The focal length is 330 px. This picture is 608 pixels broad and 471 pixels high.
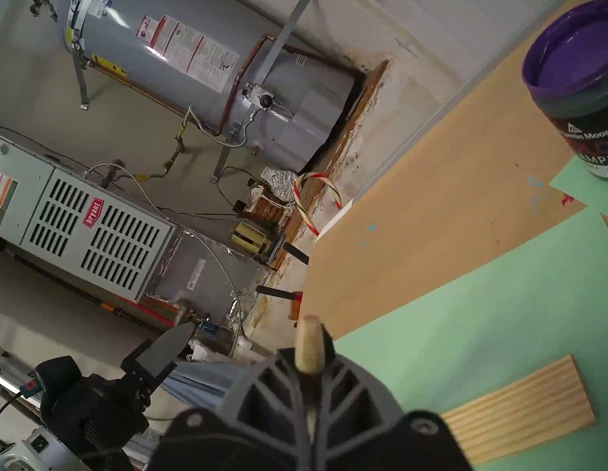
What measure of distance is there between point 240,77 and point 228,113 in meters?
0.188

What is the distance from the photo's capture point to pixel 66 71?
69.39 inches

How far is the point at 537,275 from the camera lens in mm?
182

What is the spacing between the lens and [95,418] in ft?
0.830

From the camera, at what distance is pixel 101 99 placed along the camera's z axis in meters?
1.829

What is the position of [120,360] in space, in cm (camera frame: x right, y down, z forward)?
(-78.6, 52.1, 129.1)

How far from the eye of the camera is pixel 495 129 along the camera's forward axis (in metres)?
0.288

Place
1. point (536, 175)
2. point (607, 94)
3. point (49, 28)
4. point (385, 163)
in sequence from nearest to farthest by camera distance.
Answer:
point (607, 94) < point (536, 175) < point (385, 163) < point (49, 28)

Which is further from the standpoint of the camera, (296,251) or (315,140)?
(315,140)

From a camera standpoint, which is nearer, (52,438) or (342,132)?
(52,438)

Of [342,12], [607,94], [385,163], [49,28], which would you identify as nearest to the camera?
[607,94]

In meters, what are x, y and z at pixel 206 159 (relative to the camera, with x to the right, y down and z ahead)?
(-0.605, -0.478, 2.035)

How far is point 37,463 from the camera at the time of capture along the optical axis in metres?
0.209

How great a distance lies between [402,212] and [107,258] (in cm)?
123.7

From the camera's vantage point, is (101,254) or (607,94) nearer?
(607,94)

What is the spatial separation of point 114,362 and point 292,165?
1247 millimetres

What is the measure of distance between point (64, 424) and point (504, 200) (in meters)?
0.414

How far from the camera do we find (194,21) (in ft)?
4.587

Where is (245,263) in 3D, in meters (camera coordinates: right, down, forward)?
(-0.278, 0.123, 1.543)

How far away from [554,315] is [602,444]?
0.237 ft

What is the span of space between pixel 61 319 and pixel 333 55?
1.868m

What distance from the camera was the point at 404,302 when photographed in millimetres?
277

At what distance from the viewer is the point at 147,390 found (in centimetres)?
27.8
